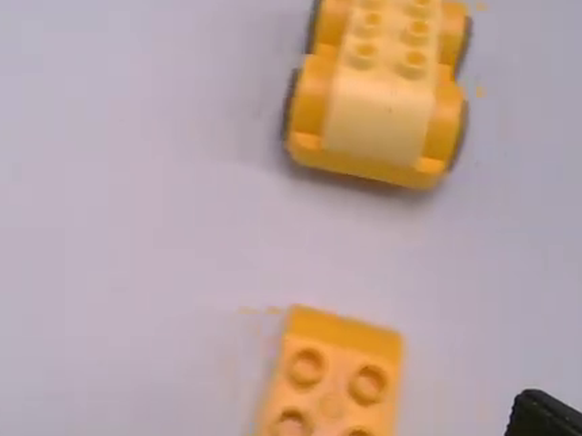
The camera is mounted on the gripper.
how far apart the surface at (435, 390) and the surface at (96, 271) Roughly 11.1 cm.
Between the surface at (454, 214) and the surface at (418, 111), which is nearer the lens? The surface at (418, 111).
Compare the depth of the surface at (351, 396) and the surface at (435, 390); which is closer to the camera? The surface at (351, 396).
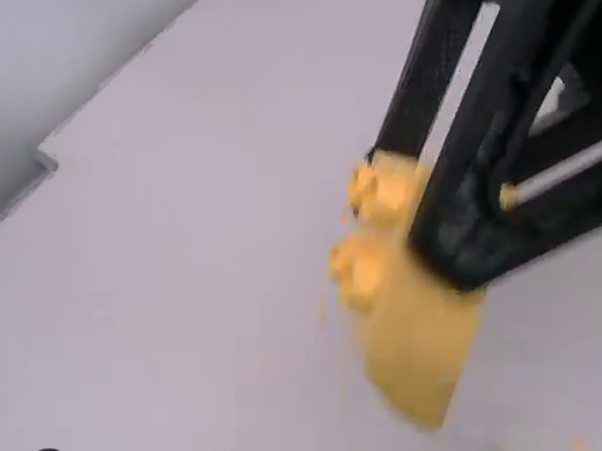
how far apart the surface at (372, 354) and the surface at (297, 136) Roughly 31.2 cm.
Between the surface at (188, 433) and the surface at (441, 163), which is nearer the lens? The surface at (441, 163).
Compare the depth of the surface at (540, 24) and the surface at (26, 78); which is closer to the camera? The surface at (540, 24).
